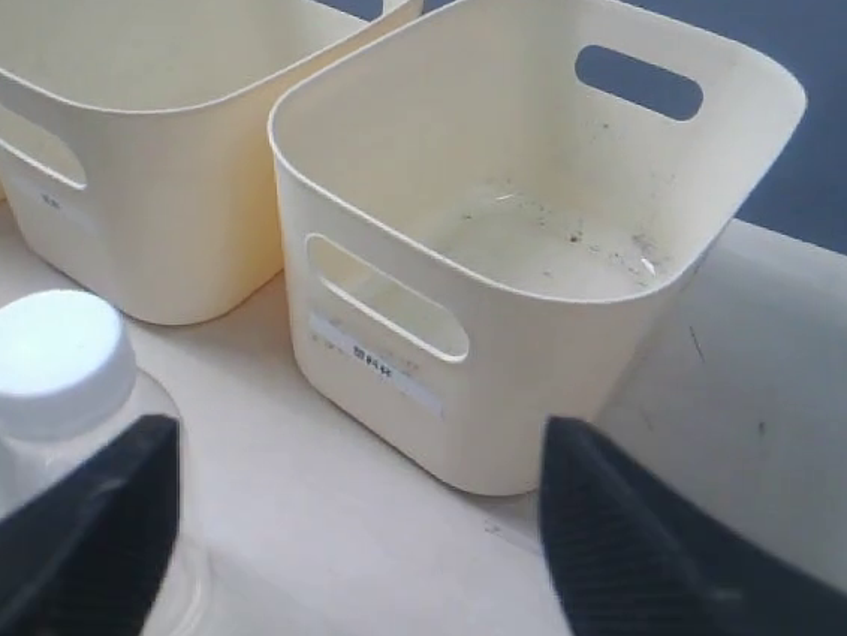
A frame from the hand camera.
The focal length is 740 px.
<question>you're the gripper. is the white cap at (51, 361) less than 5 cm from your fingertips?</question>
<answer>no</answer>
